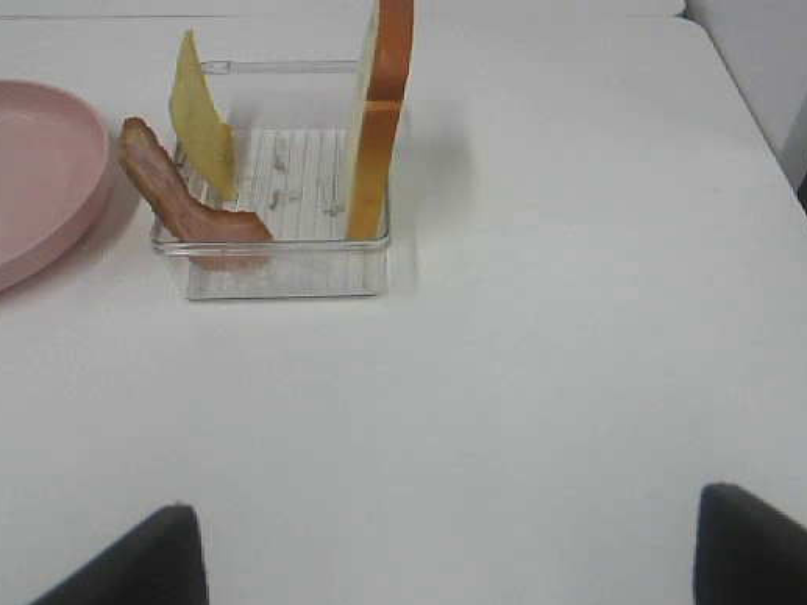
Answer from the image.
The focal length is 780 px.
From fingertips to the bread slice at (384, 63), what's the distance?
A) 0.161 metres B) 0.347 metres
B)
How much approach distance remains between the fingertips and the bacon strip?
A) 0.196 metres B) 0.345 metres
B)
Would lining up on the bacon strip mean heading right?
A) No B) Yes
A)
